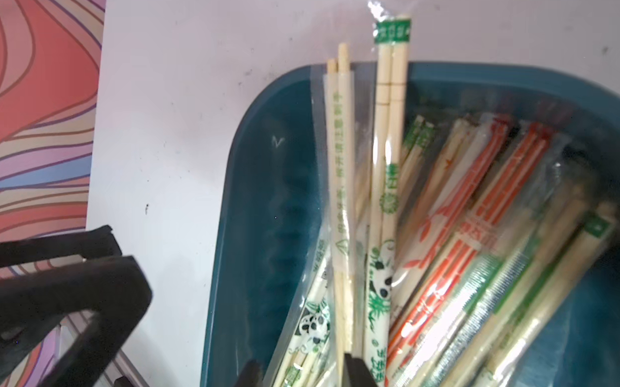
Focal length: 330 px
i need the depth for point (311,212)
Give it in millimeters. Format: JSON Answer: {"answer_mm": 212}
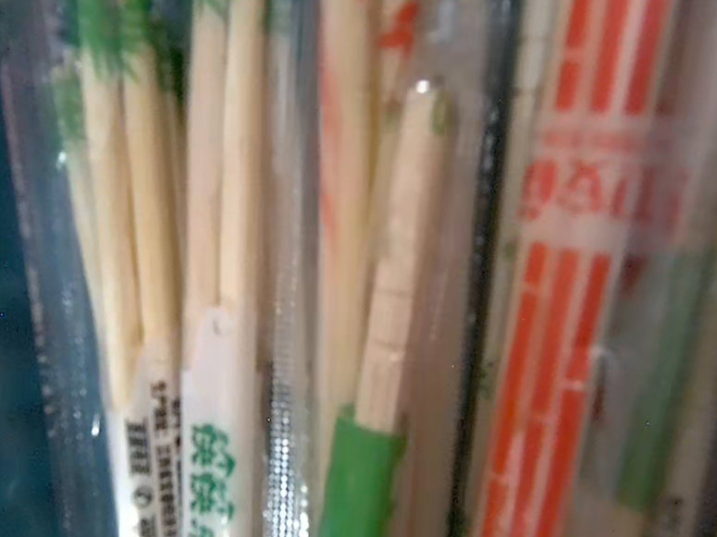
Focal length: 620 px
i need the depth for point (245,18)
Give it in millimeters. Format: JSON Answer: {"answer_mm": 79}
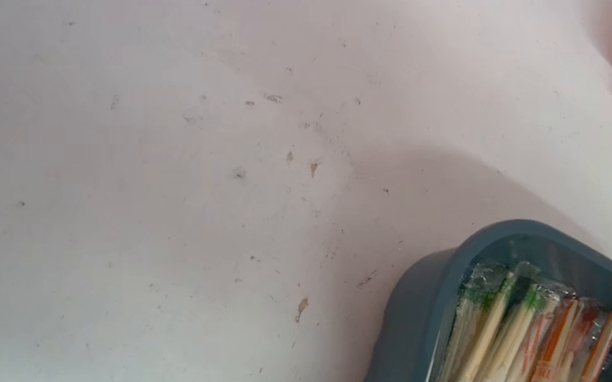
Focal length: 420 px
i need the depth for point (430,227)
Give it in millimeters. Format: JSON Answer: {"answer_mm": 219}
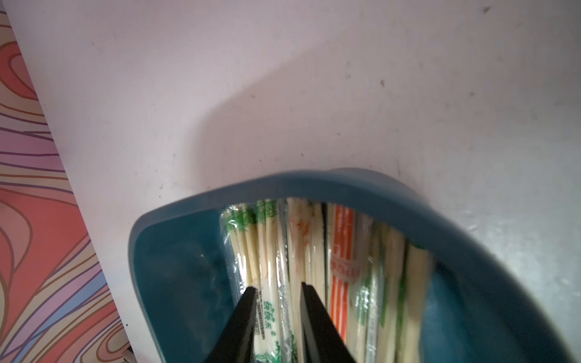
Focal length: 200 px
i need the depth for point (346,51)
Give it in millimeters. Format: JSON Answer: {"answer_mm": 95}
